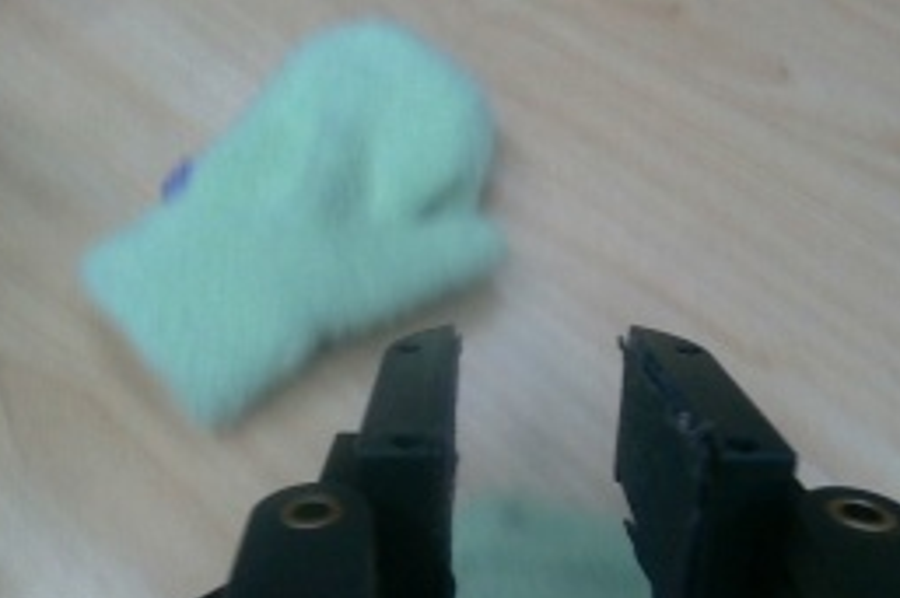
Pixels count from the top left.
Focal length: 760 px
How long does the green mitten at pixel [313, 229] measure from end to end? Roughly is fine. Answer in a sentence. The true length of the green mitten at pixel [313, 229], not its pixel size, is 106 millimetres.
